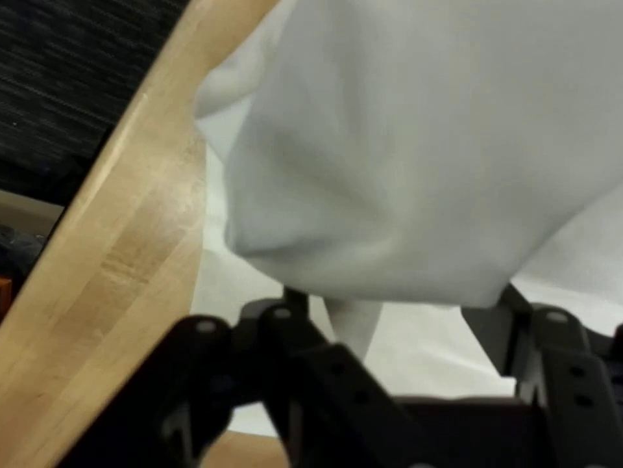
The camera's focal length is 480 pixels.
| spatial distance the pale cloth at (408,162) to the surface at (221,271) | 0.127 m |
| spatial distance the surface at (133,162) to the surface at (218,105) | 0.056 m |
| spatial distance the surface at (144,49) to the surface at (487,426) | 1.309 m |
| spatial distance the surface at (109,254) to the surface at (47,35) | 1.182 m |
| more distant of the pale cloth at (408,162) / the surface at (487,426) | the pale cloth at (408,162) |
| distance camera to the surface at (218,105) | 0.185 m |
